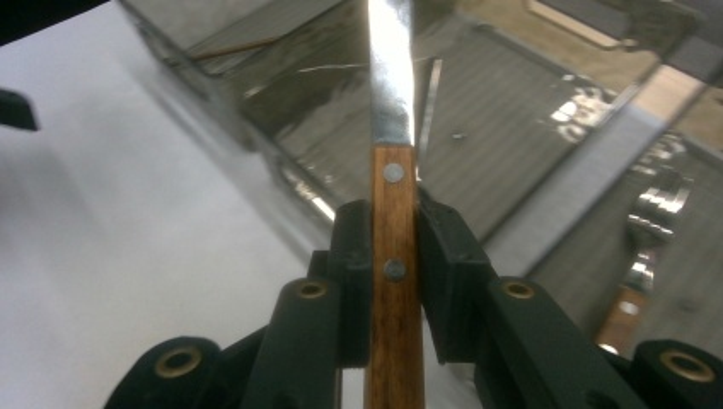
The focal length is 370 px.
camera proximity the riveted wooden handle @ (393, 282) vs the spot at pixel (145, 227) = riveted wooden handle @ (393, 282)
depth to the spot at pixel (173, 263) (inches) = 9.7
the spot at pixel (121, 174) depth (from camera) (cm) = 28.3
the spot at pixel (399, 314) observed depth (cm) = 8.2
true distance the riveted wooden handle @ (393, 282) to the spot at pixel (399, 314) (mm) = 7
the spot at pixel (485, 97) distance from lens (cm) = 30.8
